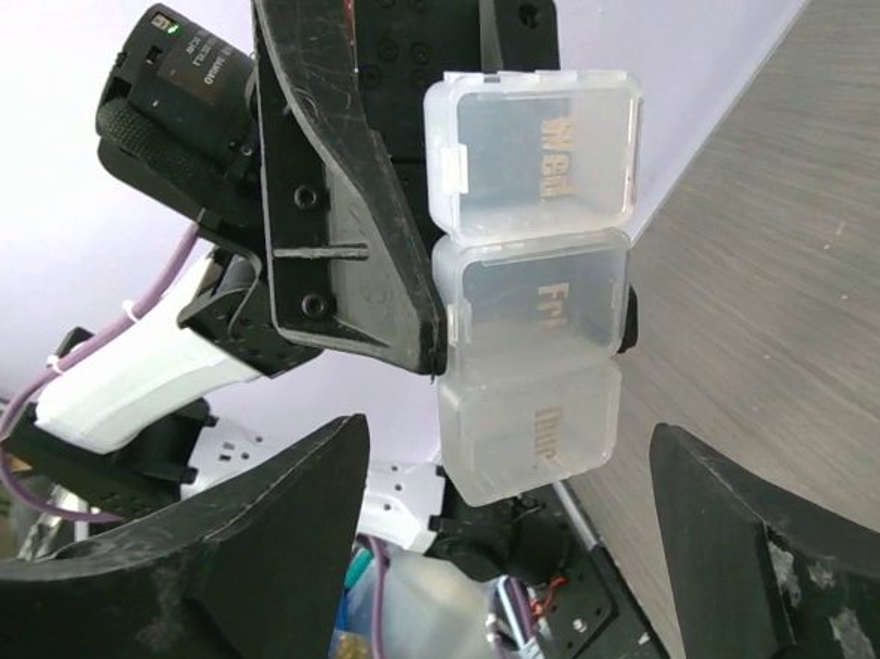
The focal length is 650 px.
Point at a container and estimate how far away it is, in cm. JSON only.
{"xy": [533, 133], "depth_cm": 10.9}
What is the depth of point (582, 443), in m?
0.142
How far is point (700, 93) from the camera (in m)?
0.765
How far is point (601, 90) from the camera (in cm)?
11.1
